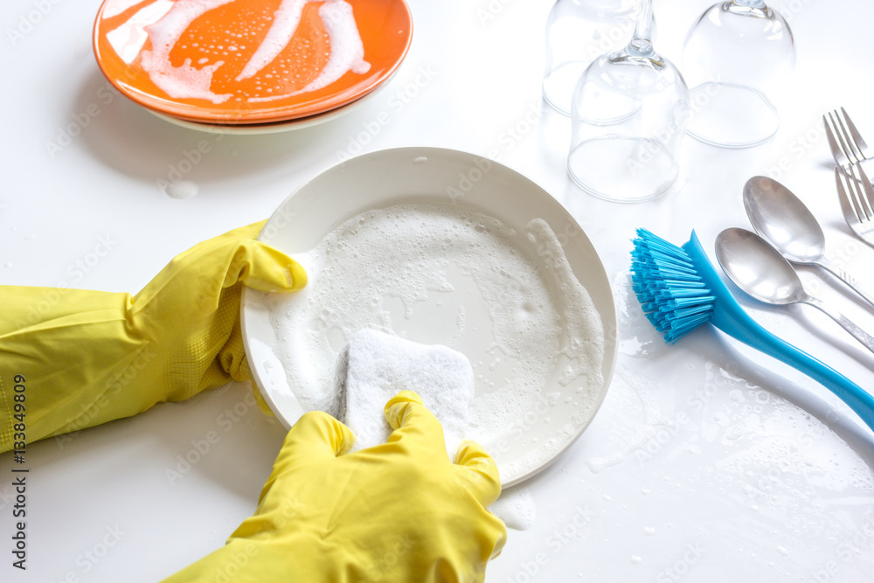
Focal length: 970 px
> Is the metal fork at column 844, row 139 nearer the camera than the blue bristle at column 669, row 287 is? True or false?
False.
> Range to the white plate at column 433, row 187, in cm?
64.4 centimetres.
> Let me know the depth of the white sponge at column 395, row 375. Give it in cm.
55.0 centimetres.
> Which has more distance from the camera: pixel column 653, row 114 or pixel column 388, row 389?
Pixel column 653, row 114.
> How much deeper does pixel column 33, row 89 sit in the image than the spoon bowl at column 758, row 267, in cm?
10.5 centimetres.
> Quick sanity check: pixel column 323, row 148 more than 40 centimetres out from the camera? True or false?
True.
